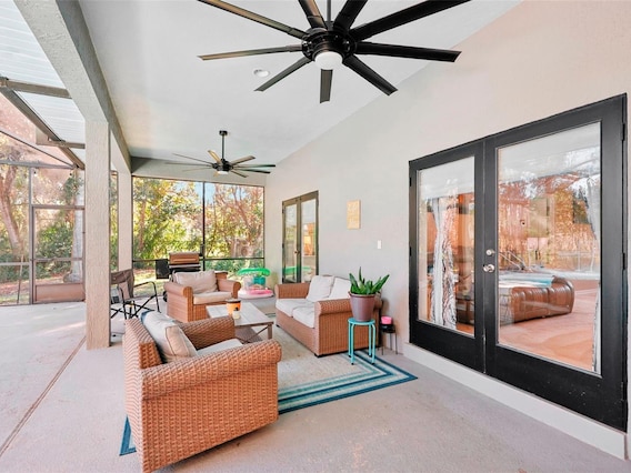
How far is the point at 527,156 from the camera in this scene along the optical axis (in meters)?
2.52

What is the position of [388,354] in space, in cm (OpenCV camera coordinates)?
(84, 138, 361)

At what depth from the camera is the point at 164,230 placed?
7.23m

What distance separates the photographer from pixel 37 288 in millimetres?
6192

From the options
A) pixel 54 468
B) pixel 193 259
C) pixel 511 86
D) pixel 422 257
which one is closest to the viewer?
pixel 54 468

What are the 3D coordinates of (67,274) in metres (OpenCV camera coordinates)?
(-5.29, 0.82, 6.51)

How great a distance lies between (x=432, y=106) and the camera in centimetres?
325

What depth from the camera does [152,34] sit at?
2.73 m

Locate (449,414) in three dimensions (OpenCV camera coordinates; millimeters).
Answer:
(1017, 1358, 2371)

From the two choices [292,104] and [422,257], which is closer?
[422,257]

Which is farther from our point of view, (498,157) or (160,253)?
(160,253)

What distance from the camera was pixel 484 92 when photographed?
9.03 ft

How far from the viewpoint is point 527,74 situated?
2451 mm

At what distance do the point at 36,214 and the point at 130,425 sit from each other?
6406 mm

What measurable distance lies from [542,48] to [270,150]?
196 inches

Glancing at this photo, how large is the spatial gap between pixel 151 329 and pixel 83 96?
2664mm

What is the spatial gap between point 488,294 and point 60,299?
25.5 feet

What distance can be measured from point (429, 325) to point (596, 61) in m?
2.53

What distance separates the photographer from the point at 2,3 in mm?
2287

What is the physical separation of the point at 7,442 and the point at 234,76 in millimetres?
3647

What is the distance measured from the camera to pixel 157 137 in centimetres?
552

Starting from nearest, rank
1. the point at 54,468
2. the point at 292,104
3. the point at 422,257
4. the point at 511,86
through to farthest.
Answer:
the point at 54,468, the point at 511,86, the point at 422,257, the point at 292,104

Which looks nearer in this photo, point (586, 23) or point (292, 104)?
point (586, 23)
